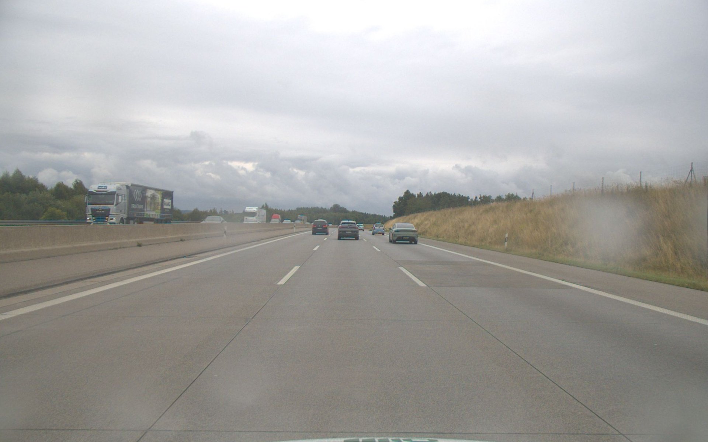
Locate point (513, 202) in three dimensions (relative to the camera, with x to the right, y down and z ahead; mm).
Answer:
(15324, -1433, 59470)

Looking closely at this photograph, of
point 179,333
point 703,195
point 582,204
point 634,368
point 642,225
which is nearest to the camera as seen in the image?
point 634,368

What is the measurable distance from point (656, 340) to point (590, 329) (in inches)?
39.6

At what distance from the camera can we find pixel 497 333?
835cm

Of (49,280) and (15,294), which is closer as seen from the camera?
(15,294)

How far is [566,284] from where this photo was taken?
15116 millimetres

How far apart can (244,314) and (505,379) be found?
4988 millimetres

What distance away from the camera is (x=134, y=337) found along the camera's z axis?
770 centimetres

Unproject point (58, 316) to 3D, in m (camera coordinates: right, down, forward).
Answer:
(-4.64, 1.45, 9.17)

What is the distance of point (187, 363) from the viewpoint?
6319 mm

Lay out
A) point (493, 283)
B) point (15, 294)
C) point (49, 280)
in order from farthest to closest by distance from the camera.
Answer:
1. point (493, 283)
2. point (49, 280)
3. point (15, 294)

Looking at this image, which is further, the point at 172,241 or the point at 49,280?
the point at 172,241

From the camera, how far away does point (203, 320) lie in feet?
29.6

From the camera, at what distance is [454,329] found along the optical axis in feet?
28.1

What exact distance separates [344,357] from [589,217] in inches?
1288

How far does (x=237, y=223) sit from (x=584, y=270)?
34137 millimetres

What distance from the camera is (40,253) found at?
16.8m

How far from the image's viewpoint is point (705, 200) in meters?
25.1

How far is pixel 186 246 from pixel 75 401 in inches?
976

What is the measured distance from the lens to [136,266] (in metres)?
18.5

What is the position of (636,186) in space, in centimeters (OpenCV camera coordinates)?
(1592, -169, 3429)

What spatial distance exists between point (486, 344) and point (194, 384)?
149 inches

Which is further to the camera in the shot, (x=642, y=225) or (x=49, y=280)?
(x=642, y=225)
